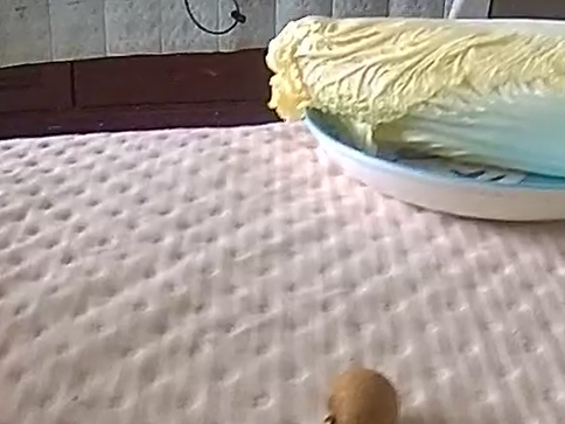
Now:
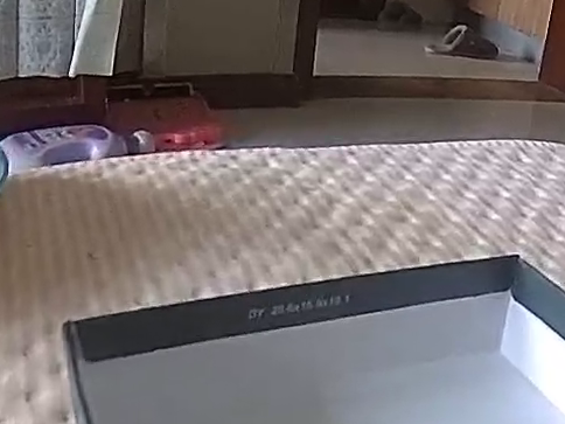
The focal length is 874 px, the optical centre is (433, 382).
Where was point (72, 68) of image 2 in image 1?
hidden
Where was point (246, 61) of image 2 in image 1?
out of view
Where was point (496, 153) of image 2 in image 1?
out of view
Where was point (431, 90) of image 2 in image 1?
out of view
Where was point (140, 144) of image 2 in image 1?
hidden
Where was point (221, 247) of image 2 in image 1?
out of view
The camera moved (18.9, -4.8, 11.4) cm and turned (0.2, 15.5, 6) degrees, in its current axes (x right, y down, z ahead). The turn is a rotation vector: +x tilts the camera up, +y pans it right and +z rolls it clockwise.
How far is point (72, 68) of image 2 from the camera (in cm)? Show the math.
In image 1: hidden, so can't triangulate
Estimated depth ≈ 151.1 cm
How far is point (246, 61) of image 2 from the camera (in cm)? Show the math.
In image 1: out of view, so can't triangulate
Estimated depth ≈ 205.8 cm
